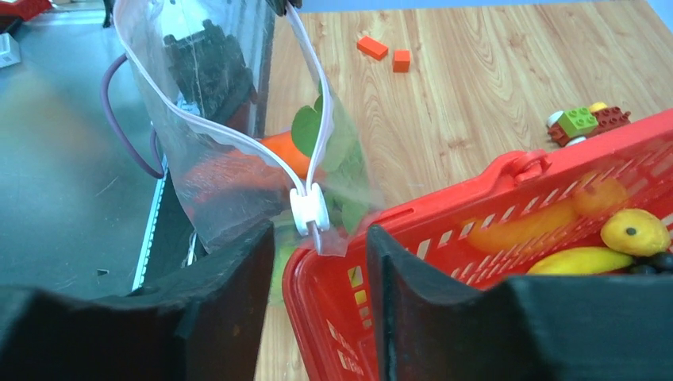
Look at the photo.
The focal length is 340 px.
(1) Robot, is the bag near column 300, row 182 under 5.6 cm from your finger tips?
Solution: Yes
